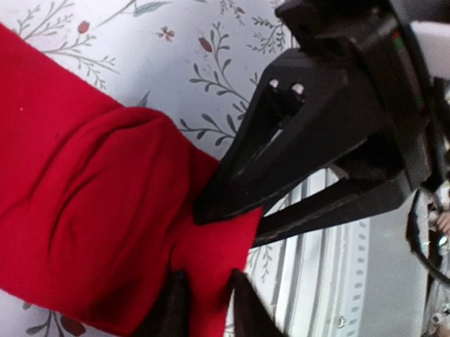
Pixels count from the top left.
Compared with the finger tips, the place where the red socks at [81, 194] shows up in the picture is higher.
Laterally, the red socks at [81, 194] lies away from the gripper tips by 0.042 m left.
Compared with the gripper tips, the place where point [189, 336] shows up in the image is lower.
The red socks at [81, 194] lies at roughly 0.078 m from the camera.
